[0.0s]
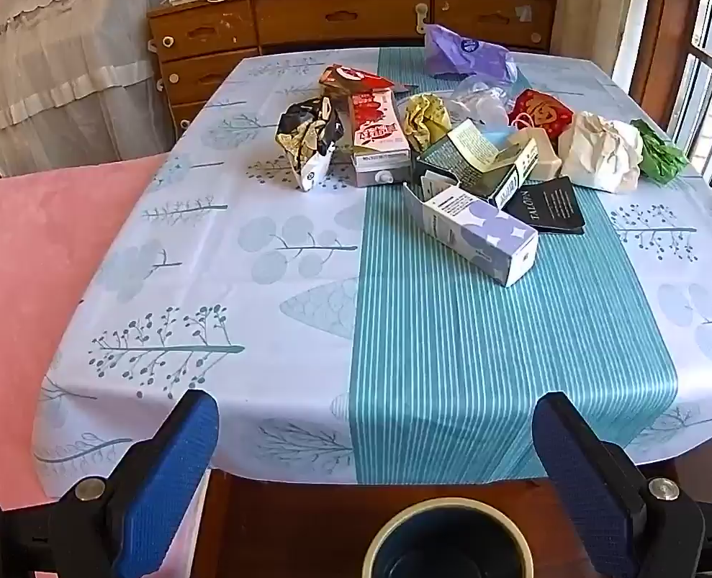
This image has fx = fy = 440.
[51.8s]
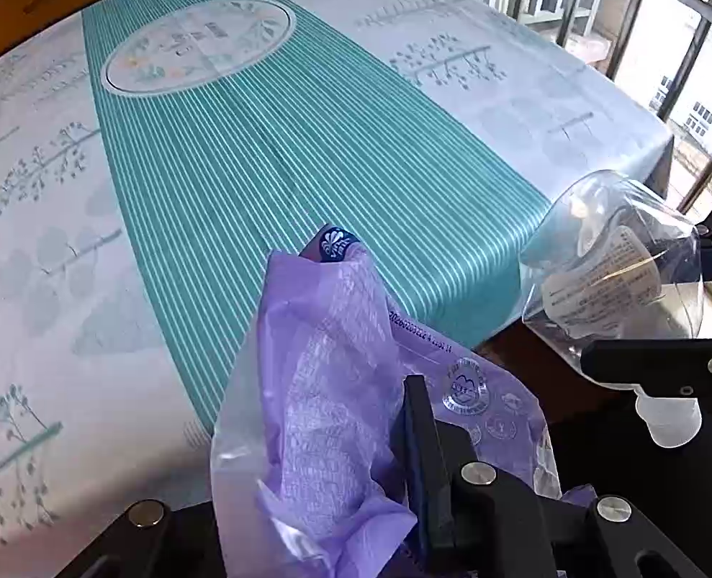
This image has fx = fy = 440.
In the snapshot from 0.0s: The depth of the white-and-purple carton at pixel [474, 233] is 31.7 centimetres.
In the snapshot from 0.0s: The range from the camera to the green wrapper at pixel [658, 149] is 39.3 centimetres.
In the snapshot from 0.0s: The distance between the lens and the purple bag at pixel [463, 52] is 56.0 centimetres.
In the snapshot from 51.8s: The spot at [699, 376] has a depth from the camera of 10.8 centimetres.
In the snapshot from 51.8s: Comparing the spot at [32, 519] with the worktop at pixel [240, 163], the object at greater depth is the worktop at pixel [240, 163].
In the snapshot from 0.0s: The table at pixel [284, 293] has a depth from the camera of 33.6 centimetres.
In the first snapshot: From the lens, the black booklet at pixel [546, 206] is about 37.7 centimetres away.
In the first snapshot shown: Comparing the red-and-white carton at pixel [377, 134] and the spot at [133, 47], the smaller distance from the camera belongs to the red-and-white carton at pixel [377, 134].
